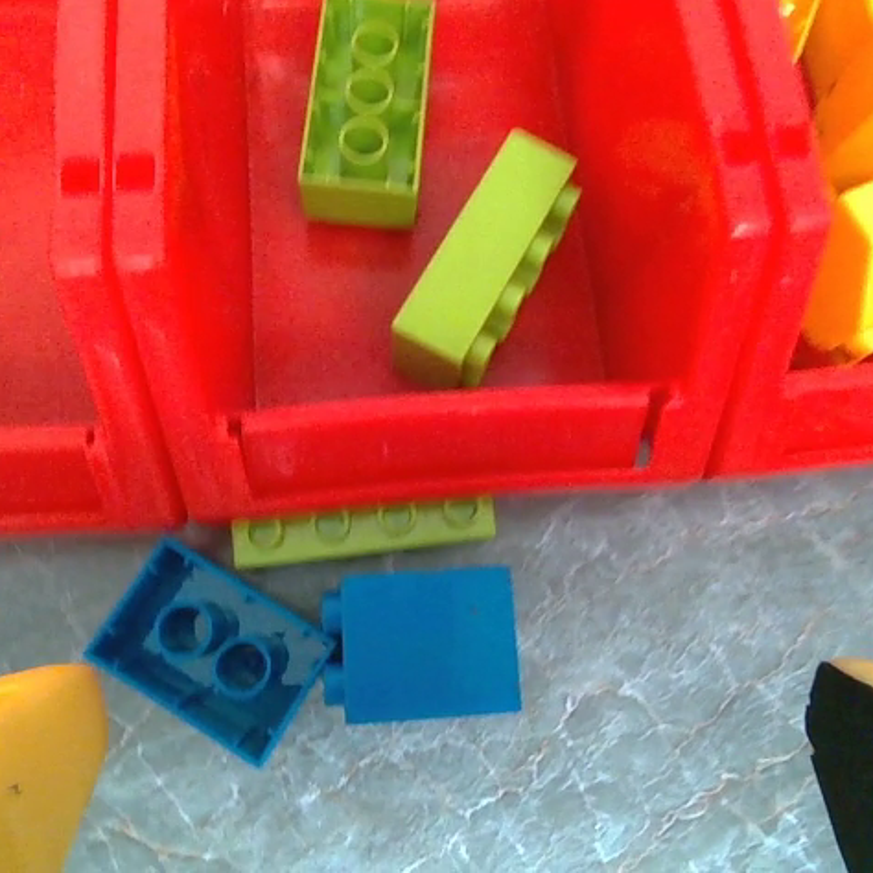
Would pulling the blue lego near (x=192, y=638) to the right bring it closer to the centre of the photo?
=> yes
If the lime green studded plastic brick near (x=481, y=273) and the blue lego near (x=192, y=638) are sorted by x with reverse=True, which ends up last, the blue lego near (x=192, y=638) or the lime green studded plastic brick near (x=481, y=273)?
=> the blue lego
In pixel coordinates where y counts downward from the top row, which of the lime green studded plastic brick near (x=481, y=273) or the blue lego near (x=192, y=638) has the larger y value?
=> the blue lego
